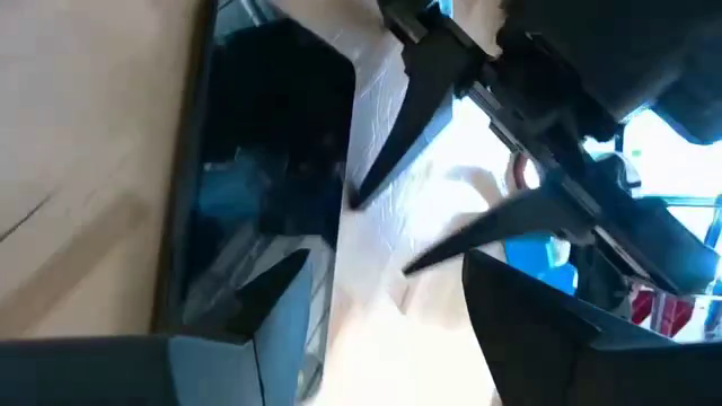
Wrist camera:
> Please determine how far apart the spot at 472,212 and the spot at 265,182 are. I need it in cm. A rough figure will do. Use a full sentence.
The Euclidean distance from the spot at 472,212 to the spot at 265,182 measures 26 centimetres.
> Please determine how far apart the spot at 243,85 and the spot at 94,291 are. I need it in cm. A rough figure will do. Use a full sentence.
The Euclidean distance from the spot at 243,85 to the spot at 94,291 measures 8 centimetres.
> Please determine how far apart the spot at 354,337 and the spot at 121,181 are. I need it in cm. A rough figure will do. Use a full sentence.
The Euclidean distance from the spot at 354,337 to the spot at 121,181 measures 14 centimetres.
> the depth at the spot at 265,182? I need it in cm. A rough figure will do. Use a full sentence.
The z-distance from the camera to the spot at 265,182 is 14 centimetres.
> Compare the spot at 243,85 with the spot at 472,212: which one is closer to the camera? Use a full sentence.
Comparing the spot at 243,85 with the spot at 472,212, the nearer to the camera is the spot at 243,85.
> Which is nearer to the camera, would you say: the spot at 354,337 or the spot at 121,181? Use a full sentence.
Comparing how far the spot at 354,337 and the spot at 121,181 are from the camera, the nearer is the spot at 121,181.
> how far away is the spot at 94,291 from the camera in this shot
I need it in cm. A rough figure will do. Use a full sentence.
The distance between the camera and the spot at 94,291 comes out to 10 centimetres.
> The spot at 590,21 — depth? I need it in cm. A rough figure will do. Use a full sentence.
Seen from the camera, the spot at 590,21 lies at a depth of 12 centimetres.
